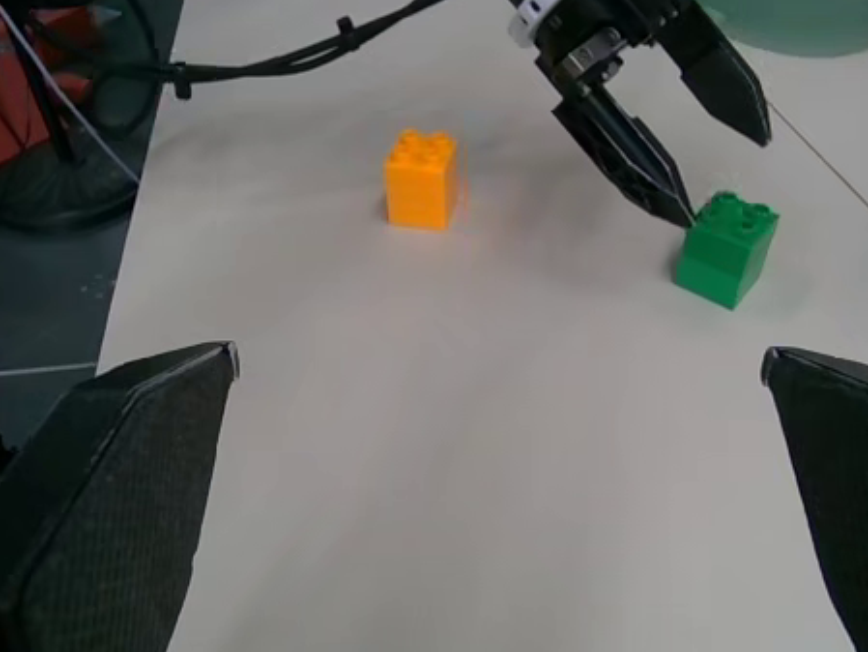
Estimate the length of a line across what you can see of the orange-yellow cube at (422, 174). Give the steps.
Physical size ≈ 4.6 cm
Opposite edges: (422, 134), (422, 227)
Apparent size = 227 - 134 = 93 px
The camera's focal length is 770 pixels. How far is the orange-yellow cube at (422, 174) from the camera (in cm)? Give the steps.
Distance from the camera = focal length × physical size / apparent size = 770 × 4.6 / 93 = 38.1 cm
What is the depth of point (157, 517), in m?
0.075
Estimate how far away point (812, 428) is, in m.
0.090
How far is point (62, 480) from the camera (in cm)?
6.2
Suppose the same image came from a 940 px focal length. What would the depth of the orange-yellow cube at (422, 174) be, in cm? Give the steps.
Distance from the camera = focal length × physical size / apparent size = 940 × 4.6 / 93 = 46.5 cm
